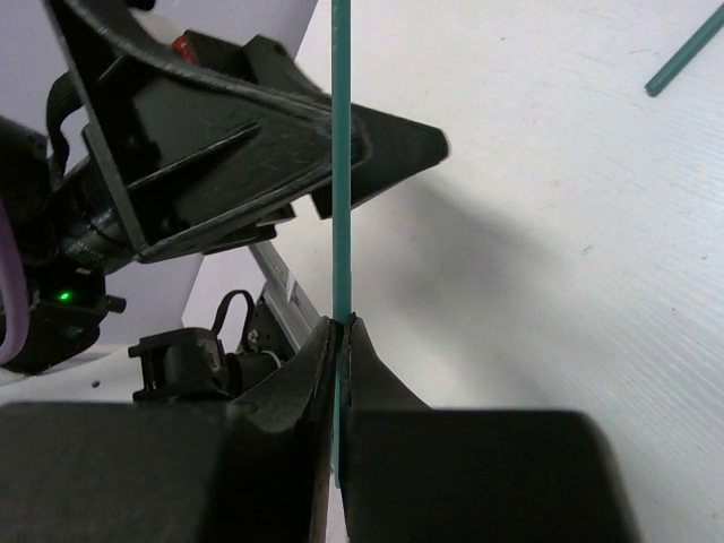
Prompt: Distance of point (x=303, y=328) relative to point (x=144, y=85), in mm? A rough figure will do. Return JSON.
Response: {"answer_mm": 367}

Prompt: Please tell me the depth of point (x=303, y=328) as seen from the camera. Measure in mm. A rough figure will do. Return JSON.
Response: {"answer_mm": 494}

Prompt: What distance separates point (x=27, y=284) from the camera, in mm? A rough figure will do. Return JSON.
Response: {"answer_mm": 228}

Prompt: What distance is there between point (x=606, y=200) and point (x=373, y=209), in mm? A rough figure will do. Return JSON.
Response: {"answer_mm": 206}

Prompt: Which would the camera see as farther away: point (x=373, y=209) or point (x=144, y=85)? Return JSON.
Response: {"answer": "point (x=373, y=209)"}

Prompt: What's the camera's distance to point (x=606, y=200), in mm? A rough figure will do. Return JSON.
Response: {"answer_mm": 257}

